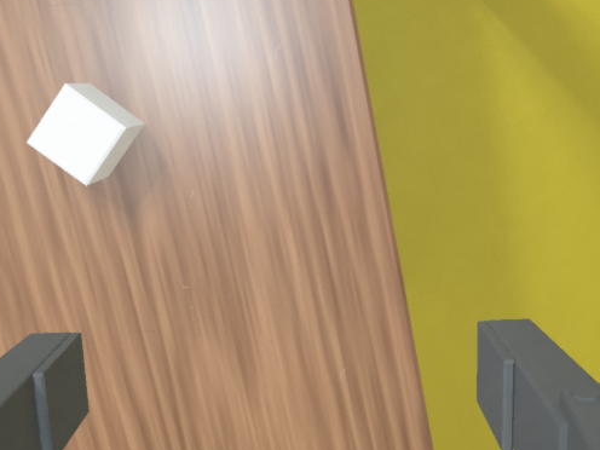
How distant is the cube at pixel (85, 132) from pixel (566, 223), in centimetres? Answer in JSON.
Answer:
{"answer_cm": 109.2}
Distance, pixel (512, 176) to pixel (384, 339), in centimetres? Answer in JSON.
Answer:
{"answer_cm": 95.4}
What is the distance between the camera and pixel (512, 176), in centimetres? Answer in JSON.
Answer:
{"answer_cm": 121.5}
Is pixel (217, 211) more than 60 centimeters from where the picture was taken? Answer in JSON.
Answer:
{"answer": false}
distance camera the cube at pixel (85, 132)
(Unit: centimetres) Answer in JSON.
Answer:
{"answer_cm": 28.9}
